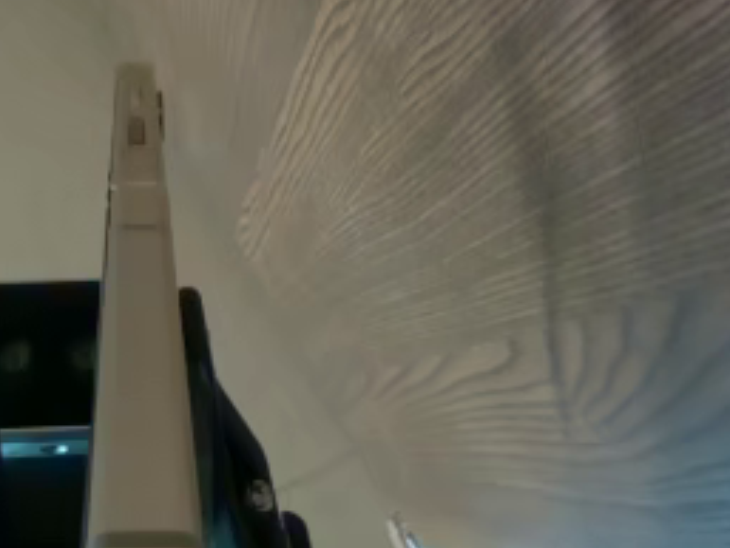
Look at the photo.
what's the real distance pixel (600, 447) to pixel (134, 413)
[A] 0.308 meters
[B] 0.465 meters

[A]

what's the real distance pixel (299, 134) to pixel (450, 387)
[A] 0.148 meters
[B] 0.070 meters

[A]

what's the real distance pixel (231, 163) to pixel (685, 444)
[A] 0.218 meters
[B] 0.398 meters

[B]

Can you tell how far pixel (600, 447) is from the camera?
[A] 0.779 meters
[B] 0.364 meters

[B]

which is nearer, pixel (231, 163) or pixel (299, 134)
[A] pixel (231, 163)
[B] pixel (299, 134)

[B]

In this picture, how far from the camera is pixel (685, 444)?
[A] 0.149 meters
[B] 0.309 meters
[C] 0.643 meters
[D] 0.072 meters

[B]

